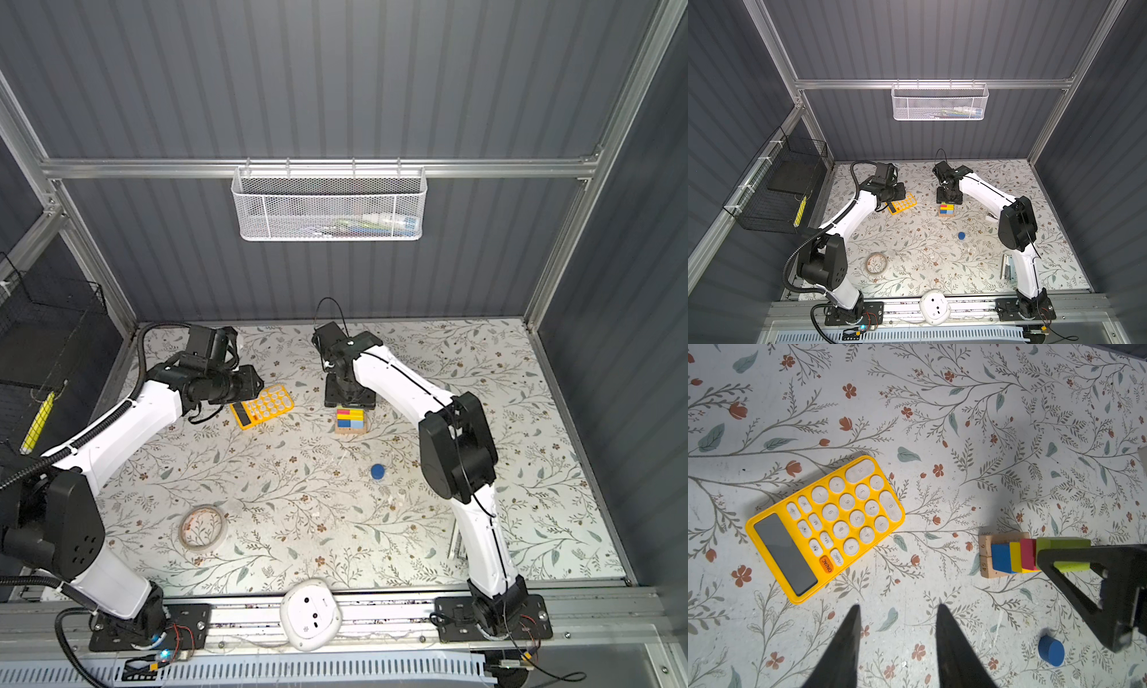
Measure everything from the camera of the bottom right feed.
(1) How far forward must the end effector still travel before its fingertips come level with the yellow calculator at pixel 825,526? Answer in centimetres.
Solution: 12.2cm
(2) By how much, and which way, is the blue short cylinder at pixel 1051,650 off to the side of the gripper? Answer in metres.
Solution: right by 0.205m
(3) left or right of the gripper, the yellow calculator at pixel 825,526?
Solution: left
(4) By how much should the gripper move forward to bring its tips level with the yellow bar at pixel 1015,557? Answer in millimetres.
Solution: 126mm
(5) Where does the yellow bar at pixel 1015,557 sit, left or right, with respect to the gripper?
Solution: right
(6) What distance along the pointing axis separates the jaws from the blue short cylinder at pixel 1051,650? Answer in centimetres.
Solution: 10.8cm
